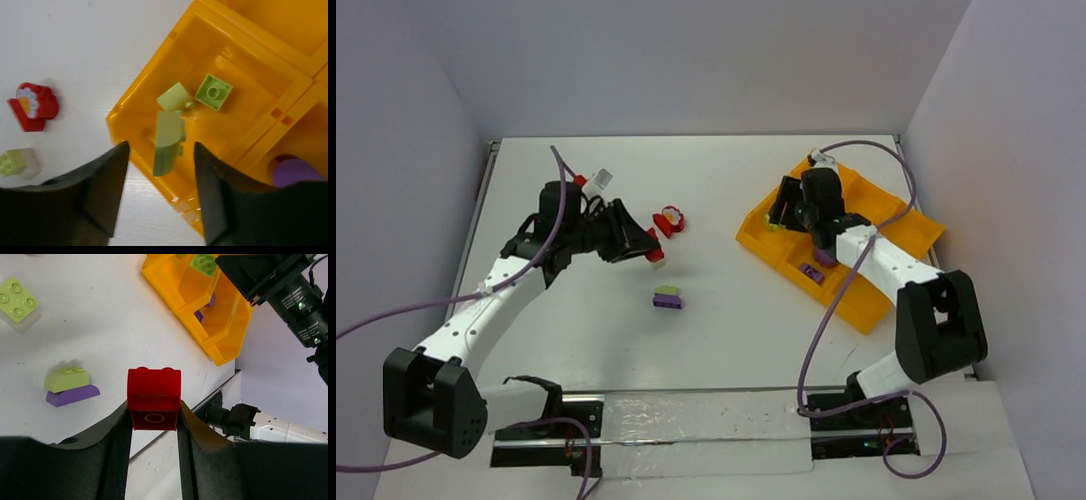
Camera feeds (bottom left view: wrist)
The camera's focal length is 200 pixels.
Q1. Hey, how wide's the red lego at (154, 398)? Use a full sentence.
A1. The width across the red lego at (154, 398) works out to 1.2 inches.

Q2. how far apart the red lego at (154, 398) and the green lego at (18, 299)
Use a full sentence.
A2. The vector from the red lego at (154, 398) to the green lego at (18, 299) has a length of 7.1 inches.

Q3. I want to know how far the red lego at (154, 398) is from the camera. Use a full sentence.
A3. As far as I can tell, the red lego at (154, 398) is 4.6 inches from the camera.

